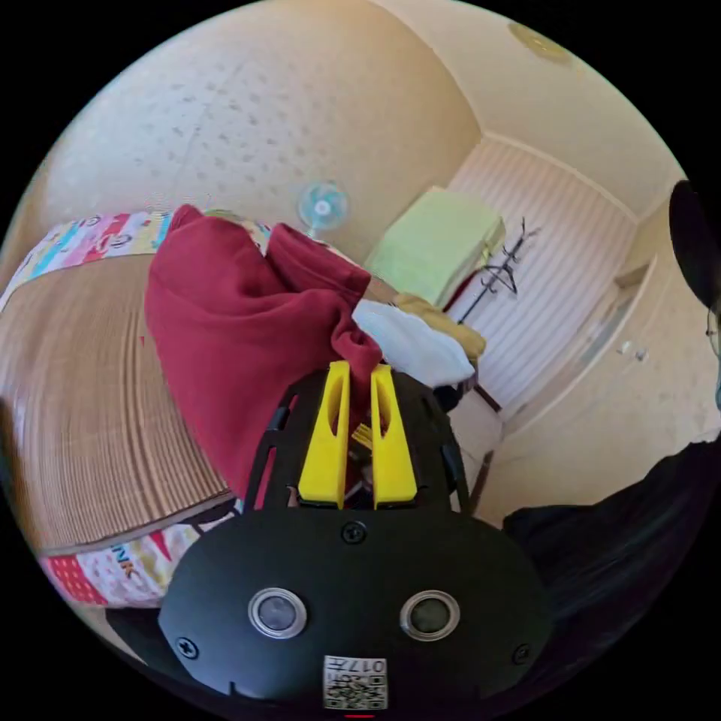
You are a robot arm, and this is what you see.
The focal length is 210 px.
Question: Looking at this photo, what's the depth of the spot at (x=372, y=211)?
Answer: 192 centimeters

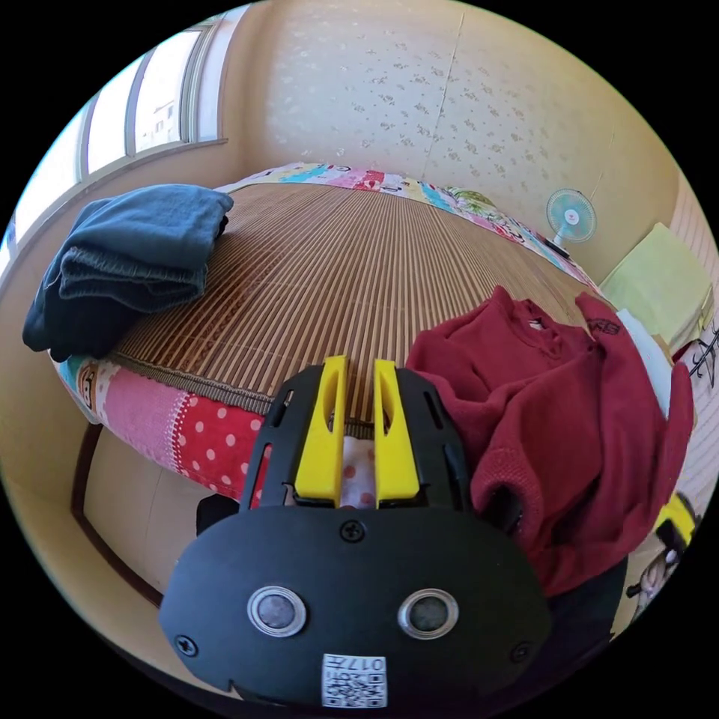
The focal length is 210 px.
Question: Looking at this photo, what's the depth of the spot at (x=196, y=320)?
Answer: 20 centimeters

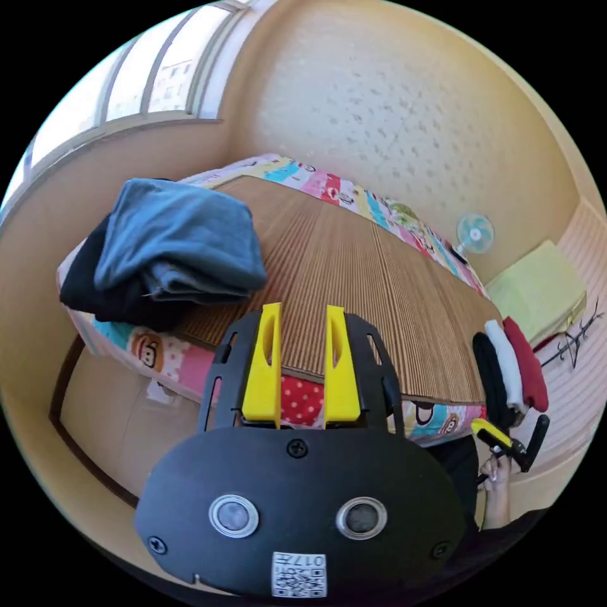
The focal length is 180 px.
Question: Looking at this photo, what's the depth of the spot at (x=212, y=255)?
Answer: 24 centimeters

